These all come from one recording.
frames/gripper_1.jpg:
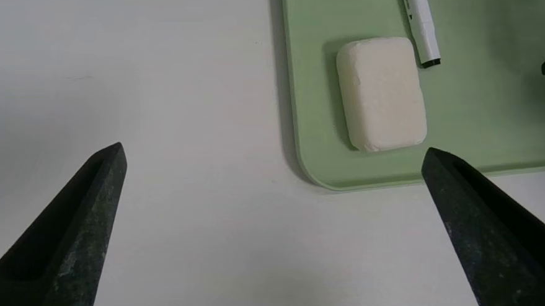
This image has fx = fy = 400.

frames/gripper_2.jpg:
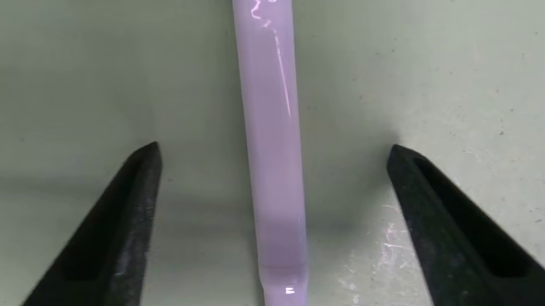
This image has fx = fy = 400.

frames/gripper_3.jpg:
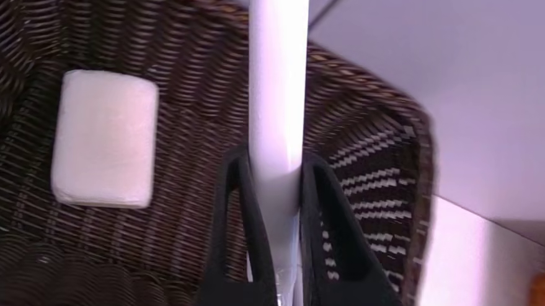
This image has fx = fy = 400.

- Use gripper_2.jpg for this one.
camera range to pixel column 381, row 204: 0.134 m.
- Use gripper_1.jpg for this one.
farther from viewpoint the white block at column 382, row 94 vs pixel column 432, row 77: Pixel column 432, row 77.
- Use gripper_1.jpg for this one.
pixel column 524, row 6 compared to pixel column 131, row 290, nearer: Pixel column 131, row 290.
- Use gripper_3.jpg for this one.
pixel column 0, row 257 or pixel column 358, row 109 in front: Pixel column 0, row 257.
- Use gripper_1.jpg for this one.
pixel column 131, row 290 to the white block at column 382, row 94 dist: 0.230 m.
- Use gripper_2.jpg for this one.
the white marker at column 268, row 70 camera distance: 0.111 m.
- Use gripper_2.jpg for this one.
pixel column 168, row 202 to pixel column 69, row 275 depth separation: 0.058 m.
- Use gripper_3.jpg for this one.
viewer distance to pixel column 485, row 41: 0.234 m.
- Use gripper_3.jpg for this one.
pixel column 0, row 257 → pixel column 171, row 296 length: 0.099 m.
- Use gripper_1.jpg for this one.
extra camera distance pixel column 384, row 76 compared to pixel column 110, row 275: 0.055 m.
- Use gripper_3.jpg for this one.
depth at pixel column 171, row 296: 0.245 m.
